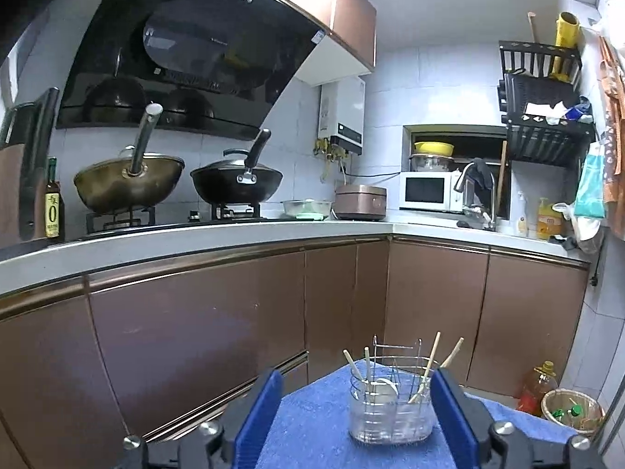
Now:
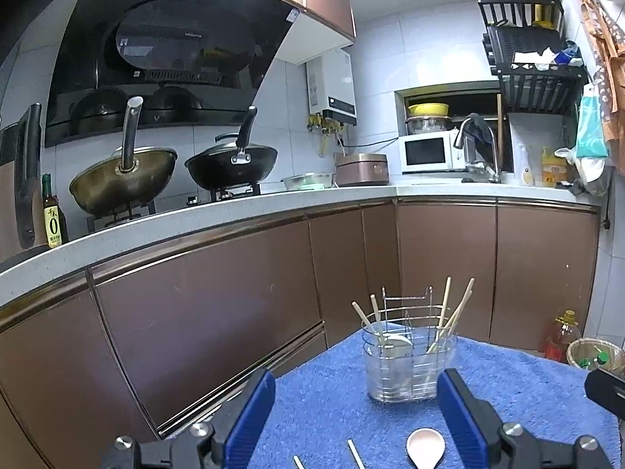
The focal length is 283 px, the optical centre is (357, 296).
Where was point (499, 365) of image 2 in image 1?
hidden
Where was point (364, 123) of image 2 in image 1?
[369, 154]
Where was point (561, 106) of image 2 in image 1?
[564, 158]
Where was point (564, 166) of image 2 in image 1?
[559, 218]
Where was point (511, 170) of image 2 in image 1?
[507, 217]
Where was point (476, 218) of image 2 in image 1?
[468, 264]
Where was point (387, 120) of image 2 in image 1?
[391, 154]
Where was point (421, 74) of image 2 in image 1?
[432, 111]
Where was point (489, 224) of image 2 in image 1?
[480, 271]
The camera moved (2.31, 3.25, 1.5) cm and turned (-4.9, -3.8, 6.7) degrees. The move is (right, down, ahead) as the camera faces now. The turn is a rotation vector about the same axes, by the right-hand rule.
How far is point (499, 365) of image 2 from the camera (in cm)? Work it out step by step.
In image 1: hidden, so can't triangulate
Depth by eye ≈ 48.1 cm
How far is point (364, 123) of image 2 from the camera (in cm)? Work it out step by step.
In image 1: (369, 154)
Lens distortion: too large to triangulate
Depth by eye ≈ 165.8 cm
